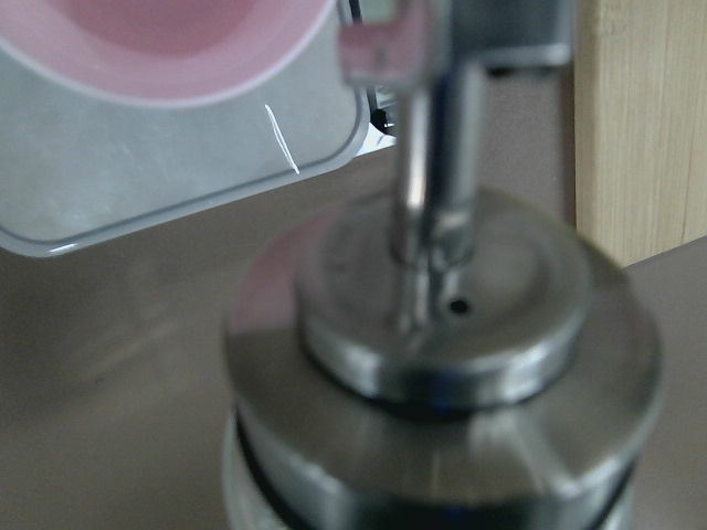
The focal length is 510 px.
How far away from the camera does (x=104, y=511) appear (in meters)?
0.292

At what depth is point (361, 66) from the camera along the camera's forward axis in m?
0.099

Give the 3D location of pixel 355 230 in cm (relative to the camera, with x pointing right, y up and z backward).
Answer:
(0.0, 0.8, -12.6)

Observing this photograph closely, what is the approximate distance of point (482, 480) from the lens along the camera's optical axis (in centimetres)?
9.2

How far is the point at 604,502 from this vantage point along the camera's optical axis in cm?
16.7

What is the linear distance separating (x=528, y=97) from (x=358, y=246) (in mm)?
183

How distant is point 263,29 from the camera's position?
12.2 centimetres

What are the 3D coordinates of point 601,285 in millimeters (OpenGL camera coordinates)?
(89, -8, -185)

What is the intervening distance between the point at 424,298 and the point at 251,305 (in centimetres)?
4.3

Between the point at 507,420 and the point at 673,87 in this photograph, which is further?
the point at 673,87

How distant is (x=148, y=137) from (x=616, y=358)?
17.0 cm

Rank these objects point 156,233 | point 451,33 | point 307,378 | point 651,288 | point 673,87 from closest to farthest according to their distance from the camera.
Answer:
point 451,33 → point 307,378 → point 156,233 → point 673,87 → point 651,288

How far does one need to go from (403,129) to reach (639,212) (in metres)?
0.248

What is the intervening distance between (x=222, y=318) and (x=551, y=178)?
0.640 feet

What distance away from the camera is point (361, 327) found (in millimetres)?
105

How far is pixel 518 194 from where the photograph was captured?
0.930 ft

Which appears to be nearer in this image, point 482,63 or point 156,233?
point 482,63

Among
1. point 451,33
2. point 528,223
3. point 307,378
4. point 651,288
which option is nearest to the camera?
point 451,33

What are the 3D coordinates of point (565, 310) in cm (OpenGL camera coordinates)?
(4.5, -1.0, -10.9)

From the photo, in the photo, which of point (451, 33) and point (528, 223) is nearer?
point (451, 33)

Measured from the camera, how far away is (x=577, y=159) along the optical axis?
0.282 m

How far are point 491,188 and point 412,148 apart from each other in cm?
17.8

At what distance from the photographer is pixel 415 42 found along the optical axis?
8.8 cm
